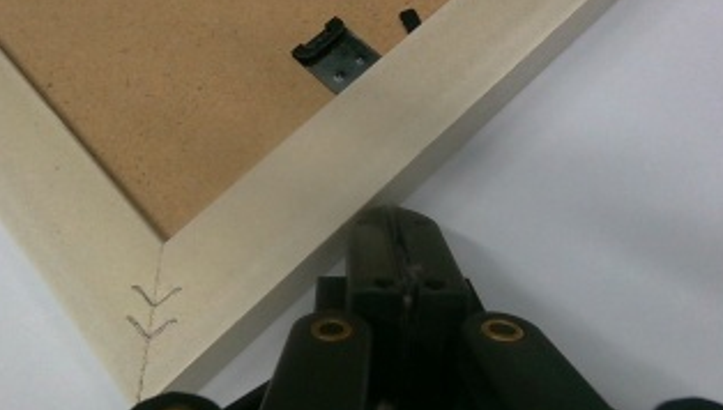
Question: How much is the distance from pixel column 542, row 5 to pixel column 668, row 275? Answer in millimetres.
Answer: Approx. 70 mm.

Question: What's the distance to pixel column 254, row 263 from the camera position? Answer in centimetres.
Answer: Approx. 10.4 cm.

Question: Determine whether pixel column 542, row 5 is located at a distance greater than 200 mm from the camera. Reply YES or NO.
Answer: NO.

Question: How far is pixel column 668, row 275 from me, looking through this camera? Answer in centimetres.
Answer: Approx. 11.5 cm.

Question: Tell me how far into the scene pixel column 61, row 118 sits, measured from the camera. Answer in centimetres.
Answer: Approx. 14.3 cm.

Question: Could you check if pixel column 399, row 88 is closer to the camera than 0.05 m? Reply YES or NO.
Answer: NO.

